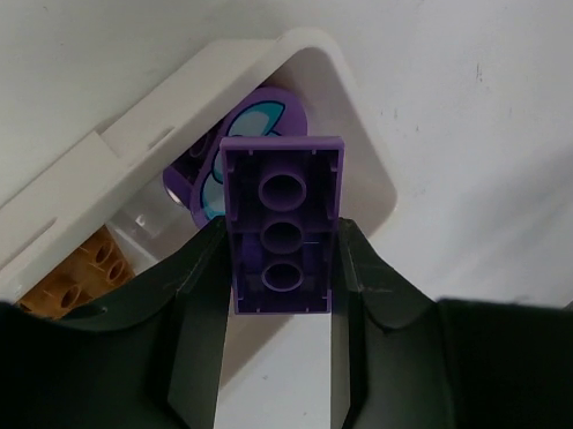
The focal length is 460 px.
**Question:** Would turning the camera right swing it toward or away from the white container near (19,260)?
**Answer:** Away from.

**Question:** A hand reaching in from which edge of the photo is more likely to knock the white container near (19,260), left or right?
**Answer:** Left.

